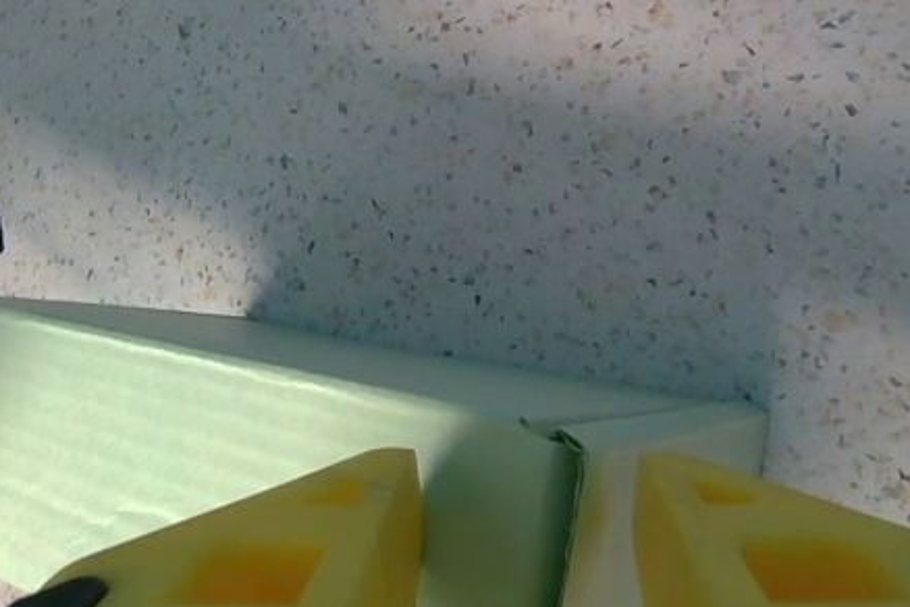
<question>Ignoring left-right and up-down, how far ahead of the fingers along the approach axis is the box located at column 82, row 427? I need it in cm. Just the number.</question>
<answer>2.8</answer>
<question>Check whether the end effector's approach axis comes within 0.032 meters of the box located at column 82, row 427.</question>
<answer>nope</answer>
